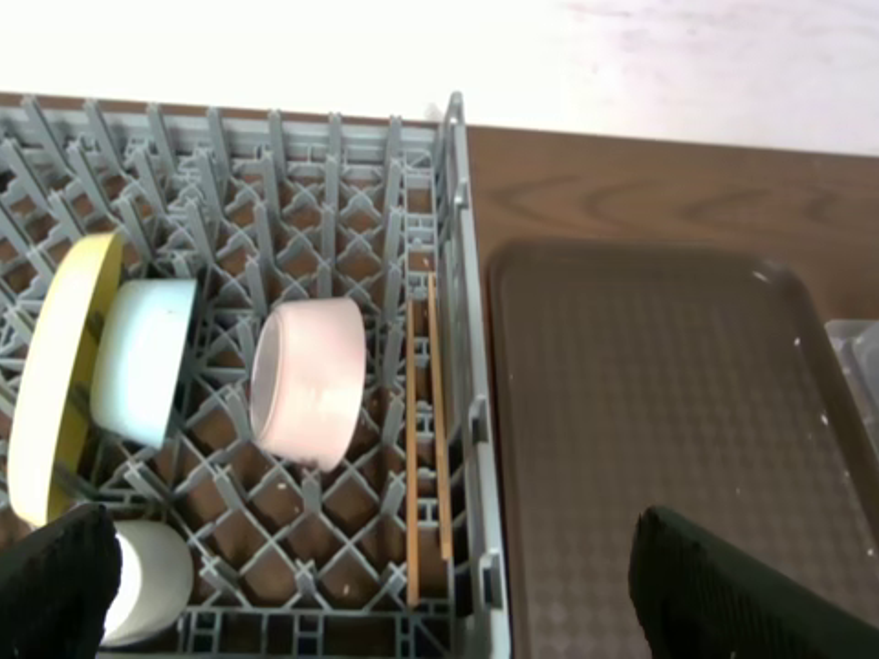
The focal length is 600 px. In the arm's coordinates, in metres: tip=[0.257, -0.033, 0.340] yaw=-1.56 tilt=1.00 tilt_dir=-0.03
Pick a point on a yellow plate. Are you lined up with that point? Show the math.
Yellow plate: at (52, 420)
Where the gripper would land if lowered straight down: (327, 649)
Error right in the picture ≈ -0.141 m
Error up in the picture ≈ 0.091 m
Picture right, in the arm's axes = (cos(yaw), sin(yaw)) = (cos(-1.56), sin(-1.56)) = (0.011, -1.000)
Picture up, in the arm's axes = (-sin(yaw), cos(yaw)) = (1.000, 0.011)
Move = error right × picture right + error up × picture up = -0.141 × (0.011, -1.000) + 0.091 × (1.000, 0.011) = (0.089, 0.142) m
New position = tip + move = (0.257, -0.033) + (0.089, 0.142) = (0.346, 0.109) m
Length of the move = √(0.089² + 0.142²) = 0.168 m
Lined up (within 0.02 m)? 0.168 ≥ 0.02, so no
